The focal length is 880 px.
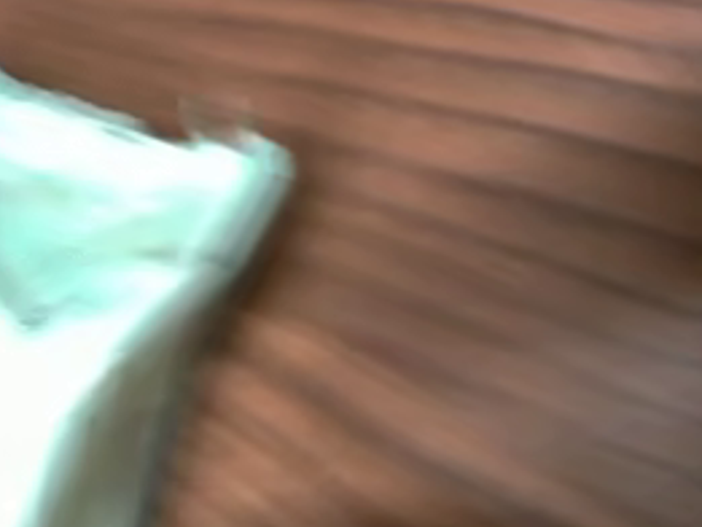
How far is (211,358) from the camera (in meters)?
0.127

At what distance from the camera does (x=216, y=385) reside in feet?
0.416

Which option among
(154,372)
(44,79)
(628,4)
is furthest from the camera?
(44,79)

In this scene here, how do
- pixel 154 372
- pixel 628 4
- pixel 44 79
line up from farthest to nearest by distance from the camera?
pixel 44 79 → pixel 154 372 → pixel 628 4

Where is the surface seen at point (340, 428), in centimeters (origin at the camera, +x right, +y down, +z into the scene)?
(-0.1, 2.2, 11.7)

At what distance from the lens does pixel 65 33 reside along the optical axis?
145 mm

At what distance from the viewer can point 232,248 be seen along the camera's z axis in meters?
0.125

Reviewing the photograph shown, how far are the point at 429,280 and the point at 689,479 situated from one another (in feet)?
0.128

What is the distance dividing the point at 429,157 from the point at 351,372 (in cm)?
3.0

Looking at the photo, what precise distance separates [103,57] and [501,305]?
0.077m

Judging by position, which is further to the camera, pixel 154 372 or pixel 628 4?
pixel 154 372

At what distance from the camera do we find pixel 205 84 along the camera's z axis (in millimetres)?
131

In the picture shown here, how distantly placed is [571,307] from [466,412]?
0.019m

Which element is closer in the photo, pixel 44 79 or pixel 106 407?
pixel 106 407

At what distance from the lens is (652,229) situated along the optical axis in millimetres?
101

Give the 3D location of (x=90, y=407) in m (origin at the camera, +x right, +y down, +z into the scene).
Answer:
(-0.036, 0.020, 0.118)

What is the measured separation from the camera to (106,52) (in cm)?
14.0

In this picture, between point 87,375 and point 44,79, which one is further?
point 44,79

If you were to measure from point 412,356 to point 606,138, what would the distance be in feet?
0.117

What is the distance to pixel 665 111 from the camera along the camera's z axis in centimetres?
10.1

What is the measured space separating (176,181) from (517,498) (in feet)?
0.207

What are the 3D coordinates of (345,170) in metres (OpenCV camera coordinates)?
(-0.001, -0.012, 0.119)

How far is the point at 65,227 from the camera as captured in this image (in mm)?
126
